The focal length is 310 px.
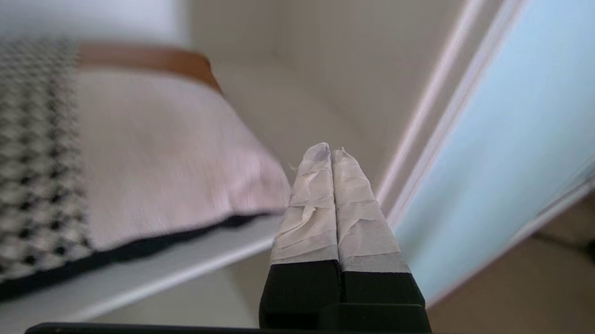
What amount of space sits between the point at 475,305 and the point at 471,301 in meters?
0.017

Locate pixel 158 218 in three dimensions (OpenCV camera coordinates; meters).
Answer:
(-0.122, 0.045, 0.275)

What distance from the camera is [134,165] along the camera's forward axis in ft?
0.912

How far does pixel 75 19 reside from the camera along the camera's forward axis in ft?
1.691

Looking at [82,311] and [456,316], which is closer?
[82,311]

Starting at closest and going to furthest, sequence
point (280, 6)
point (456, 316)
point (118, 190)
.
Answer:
point (118, 190) < point (280, 6) < point (456, 316)

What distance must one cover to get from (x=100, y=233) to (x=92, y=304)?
0.096m

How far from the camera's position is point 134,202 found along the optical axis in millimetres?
272

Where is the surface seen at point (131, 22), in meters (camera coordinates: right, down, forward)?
(-0.305, -0.267, 0.580)

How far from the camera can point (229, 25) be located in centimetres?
66.7

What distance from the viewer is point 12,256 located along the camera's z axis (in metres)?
0.250

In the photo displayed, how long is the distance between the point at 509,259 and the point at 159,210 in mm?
1456

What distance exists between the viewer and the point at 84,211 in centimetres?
27.0

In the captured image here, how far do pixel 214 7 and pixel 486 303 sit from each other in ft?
4.095

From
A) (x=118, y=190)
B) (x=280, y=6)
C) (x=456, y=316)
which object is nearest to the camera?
(x=118, y=190)

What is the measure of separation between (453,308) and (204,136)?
1.074 m

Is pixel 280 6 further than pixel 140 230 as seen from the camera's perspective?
Yes

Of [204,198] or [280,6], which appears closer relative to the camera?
[204,198]

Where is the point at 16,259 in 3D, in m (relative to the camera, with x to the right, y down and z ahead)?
(-0.224, 0.074, 0.250)

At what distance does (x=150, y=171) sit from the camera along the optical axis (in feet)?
0.923

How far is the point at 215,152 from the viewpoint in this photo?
319mm

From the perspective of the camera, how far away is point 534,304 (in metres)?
1.129

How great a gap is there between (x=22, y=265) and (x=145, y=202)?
102 millimetres
